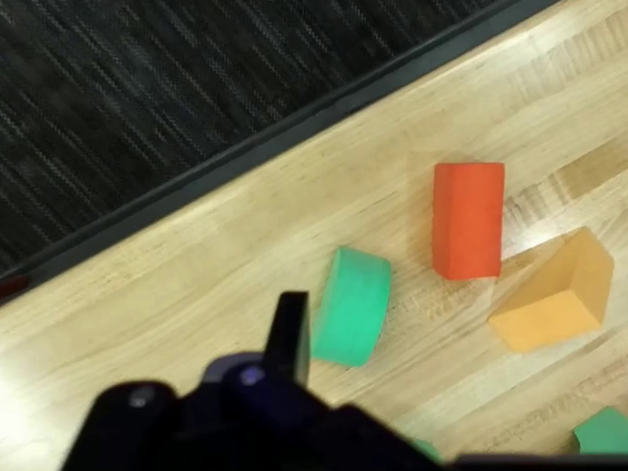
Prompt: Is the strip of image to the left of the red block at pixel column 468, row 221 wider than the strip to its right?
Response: yes

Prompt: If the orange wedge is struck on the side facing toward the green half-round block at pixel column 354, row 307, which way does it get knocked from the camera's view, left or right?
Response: right

